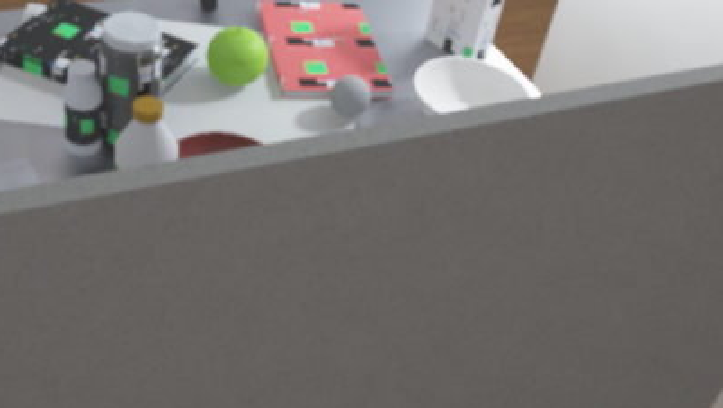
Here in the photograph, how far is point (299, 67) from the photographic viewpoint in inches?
55.57

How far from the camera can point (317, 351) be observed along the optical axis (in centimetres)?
82.7

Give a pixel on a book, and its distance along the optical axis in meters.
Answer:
(321, 47), 1.459 meters

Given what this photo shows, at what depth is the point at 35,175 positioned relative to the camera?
3.818 ft

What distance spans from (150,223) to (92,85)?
1.878 ft

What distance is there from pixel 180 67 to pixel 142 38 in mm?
215

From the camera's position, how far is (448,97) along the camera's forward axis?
1427 millimetres

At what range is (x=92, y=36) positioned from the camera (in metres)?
1.37

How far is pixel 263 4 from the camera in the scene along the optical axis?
1.52 meters

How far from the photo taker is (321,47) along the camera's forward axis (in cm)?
145.9

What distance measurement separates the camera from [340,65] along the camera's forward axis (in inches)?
56.37

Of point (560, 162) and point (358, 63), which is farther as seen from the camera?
point (358, 63)

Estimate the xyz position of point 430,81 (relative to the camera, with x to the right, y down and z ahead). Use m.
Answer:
(0.095, -0.168, 1.412)

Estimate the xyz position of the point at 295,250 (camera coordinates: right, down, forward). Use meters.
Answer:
(-0.047, 0.033, 0.732)

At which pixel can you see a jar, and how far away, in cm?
(128,69), 116.1 cm

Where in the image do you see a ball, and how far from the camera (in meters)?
[349, 96], 1.327 meters

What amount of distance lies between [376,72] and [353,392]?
64.2 centimetres

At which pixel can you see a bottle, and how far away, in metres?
(81, 108), 1.177 metres

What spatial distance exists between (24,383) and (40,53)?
28.67 inches
